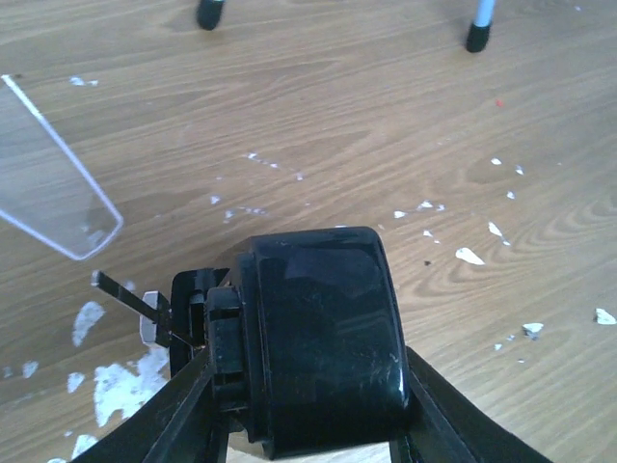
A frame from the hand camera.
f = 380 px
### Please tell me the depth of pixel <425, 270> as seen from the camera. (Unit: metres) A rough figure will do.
In camera coordinates, pixel <425, 270> has a depth of 0.28 metres.

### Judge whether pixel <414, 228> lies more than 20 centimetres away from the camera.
yes

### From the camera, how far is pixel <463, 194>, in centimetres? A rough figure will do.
From the viewpoint of this photo, pixel <463, 194> is 31 centimetres away.

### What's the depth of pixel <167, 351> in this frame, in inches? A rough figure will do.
Measured from the camera, pixel <167, 351> is 9 inches away.

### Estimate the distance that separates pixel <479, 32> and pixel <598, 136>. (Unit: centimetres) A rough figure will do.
Pixel <479, 32> and pixel <598, 136> sit about 15 centimetres from each other.

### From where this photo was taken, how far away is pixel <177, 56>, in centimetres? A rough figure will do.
The range from the camera to pixel <177, 56> is 30 centimetres.

